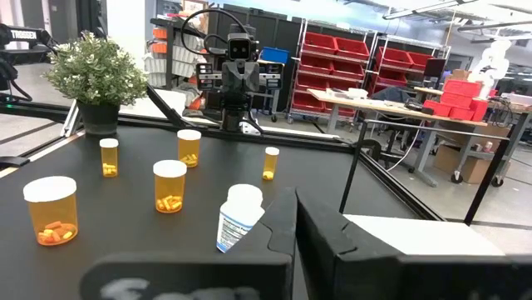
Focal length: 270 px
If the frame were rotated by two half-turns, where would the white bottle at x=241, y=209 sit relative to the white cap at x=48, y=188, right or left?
right
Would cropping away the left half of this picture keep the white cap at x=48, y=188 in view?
no
